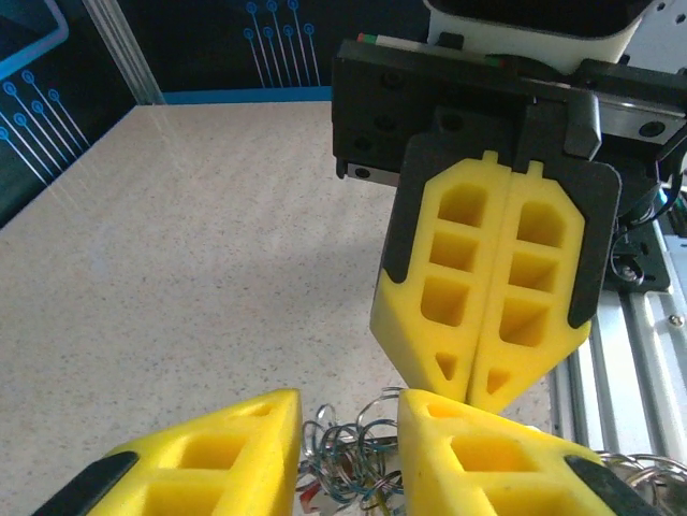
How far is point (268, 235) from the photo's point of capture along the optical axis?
488 millimetres

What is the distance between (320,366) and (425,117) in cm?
28.3

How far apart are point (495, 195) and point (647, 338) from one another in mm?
326

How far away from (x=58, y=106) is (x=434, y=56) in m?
0.771

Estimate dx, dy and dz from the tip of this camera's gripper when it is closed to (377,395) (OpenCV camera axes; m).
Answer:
(0.026, 0.077, 0.246)

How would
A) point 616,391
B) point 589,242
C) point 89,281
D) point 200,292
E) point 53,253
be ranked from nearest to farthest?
point 589,242 < point 616,391 < point 200,292 < point 89,281 < point 53,253

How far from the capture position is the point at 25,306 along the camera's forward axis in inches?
18.55

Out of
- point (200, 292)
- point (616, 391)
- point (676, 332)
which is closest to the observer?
point (616, 391)

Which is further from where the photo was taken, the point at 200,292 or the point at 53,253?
the point at 53,253

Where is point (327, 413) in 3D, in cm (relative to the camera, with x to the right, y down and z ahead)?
(-1.2, 12.5, 33.5)

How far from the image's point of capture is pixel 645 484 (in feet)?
0.859

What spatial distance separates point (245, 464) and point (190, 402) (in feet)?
1.099

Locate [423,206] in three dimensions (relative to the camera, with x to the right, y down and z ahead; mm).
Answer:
(19, -12, 99)

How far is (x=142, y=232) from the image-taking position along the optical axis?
529 mm

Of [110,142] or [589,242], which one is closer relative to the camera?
[589,242]

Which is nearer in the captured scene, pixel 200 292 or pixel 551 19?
pixel 551 19

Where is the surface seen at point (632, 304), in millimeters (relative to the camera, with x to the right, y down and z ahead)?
(250, 41, 357)

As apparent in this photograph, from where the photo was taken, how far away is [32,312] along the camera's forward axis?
46.4 centimetres

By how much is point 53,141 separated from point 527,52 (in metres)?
0.774

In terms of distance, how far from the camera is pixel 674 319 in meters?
0.336

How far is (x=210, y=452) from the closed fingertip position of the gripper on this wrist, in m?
0.032

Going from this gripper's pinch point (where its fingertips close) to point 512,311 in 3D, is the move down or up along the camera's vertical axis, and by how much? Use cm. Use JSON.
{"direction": "up", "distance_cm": 2.1}

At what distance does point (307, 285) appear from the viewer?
1.406 ft

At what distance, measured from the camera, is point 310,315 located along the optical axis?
403 mm

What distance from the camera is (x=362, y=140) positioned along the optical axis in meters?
0.137

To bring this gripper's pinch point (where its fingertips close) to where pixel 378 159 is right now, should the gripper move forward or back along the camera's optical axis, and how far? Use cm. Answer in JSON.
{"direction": "forward", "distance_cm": 5.4}

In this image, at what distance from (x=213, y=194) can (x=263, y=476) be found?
0.542 m
